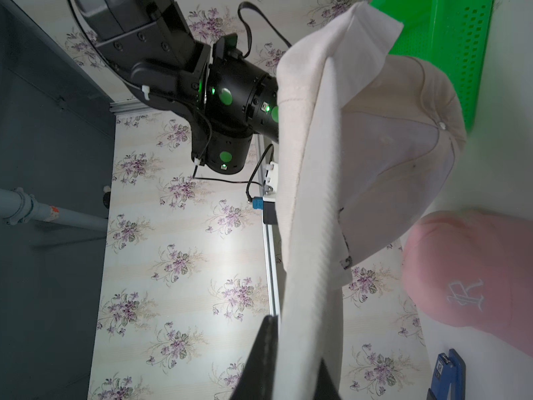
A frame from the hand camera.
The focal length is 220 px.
For the fingertips to be even with the pink cap at [504, 275], the arm must advance 5.5 in.
Taken left-right from the claw, the pink cap at [504, 275] is located 10.5 in right.
